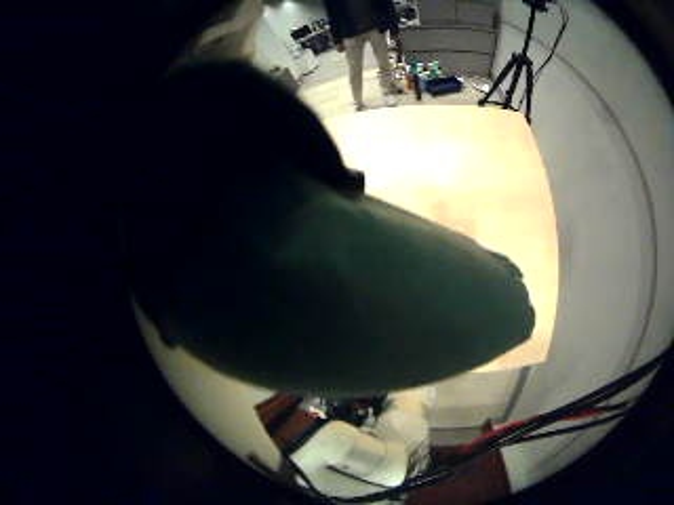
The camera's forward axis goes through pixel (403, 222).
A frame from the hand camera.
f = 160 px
The segment joining the spot at pixel <407, 125> and the spot at pixel <443, 219> has a length of 32.4 centimetres.
The segment joining the spot at pixel <380, 194> and the spot at pixel <485, 200> has a length of 26.0 centimetres.
The segment joining the spot at pixel <550, 234> and the spot at pixel <371, 93> has a length of 204.1 centimetres.
The distance from the camera to the spot at pixel <371, 93> is 146.7 centimetres.
From the lens, the spot at pixel <325, 87> is about 189.5 centimetres away.
